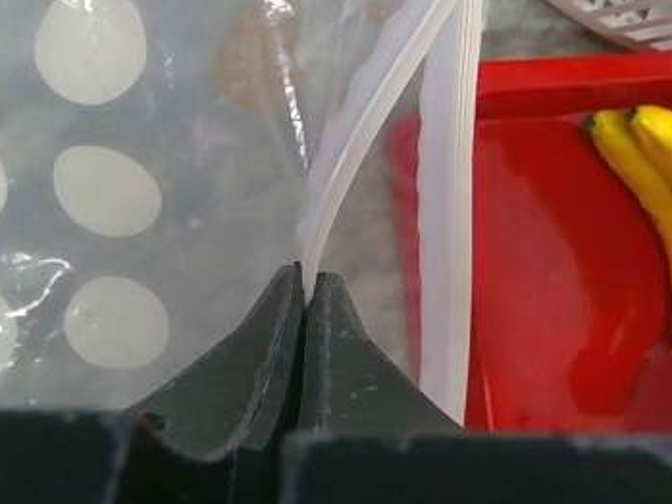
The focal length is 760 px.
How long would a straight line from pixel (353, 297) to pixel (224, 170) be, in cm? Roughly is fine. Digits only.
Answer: 9
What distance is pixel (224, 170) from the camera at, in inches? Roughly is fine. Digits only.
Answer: 13
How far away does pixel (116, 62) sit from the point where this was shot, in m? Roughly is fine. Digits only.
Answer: 0.32
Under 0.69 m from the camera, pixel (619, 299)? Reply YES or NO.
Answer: YES
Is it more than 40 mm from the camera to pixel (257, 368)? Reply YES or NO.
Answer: YES
